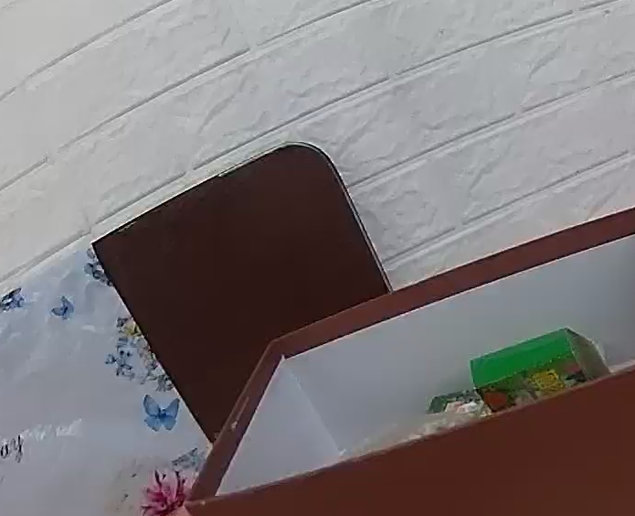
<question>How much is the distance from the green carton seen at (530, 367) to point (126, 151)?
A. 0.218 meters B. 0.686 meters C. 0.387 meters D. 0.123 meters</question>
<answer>C. 0.387 meters</answer>
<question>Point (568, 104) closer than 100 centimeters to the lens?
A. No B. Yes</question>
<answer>B. Yes</answer>
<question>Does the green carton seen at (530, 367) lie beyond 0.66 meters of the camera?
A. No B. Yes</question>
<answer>A. No</answer>
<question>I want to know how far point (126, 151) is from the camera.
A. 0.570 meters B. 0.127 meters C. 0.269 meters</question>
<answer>A. 0.570 meters</answer>
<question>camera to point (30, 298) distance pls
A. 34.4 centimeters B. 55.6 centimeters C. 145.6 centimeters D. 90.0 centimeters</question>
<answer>B. 55.6 centimeters</answer>
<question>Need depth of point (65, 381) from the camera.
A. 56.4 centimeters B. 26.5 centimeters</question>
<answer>A. 56.4 centimeters</answer>
